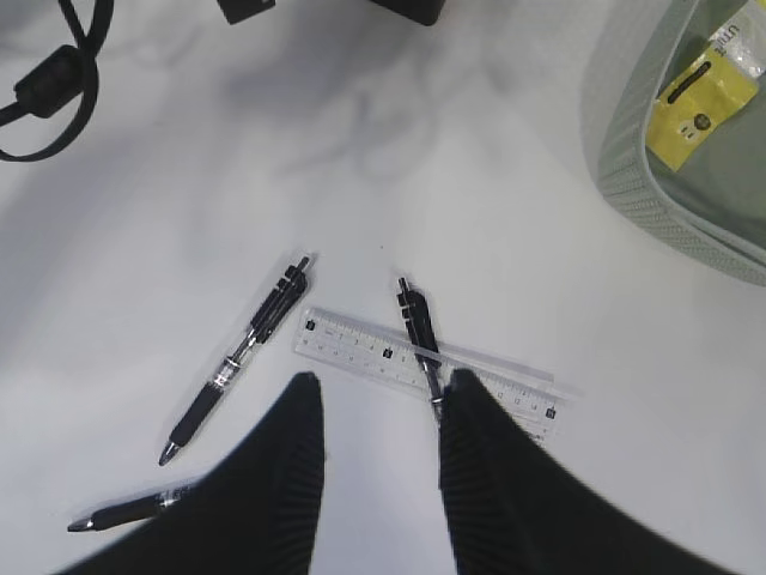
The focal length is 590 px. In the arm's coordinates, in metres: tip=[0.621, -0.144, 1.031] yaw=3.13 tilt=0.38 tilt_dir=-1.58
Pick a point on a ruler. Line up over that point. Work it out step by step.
Ruler: at (419, 365)
Where the gripper would land: (371, 287)
Error right in the picture ~ 0.030 m
Error up in the picture ~ -0.048 m
Picture right, in the arm's axes = (cos(yaw), sin(yaw)) = (cos(3.13), sin(3.13)) = (-1.000, 0.012)
Picture up, in the arm's axes = (-sin(yaw), cos(yaw)) = (-0.012, -1.000)
Move = error right * picture right + error up * picture up = 0.030 * (-1.000, 0.012) + (-0.048) * (-0.012, -1.000) = (-0.029, 0.048) m
New position = tip + move = (0.621, -0.144) + (-0.029, 0.048) = (0.592, -0.096) m
Distance to move = sqrt((-0.029)**2 + 0.048**2) = 0.056 m
Already lined up (within 0.02 m)? 0.056 >= 0.02, so no
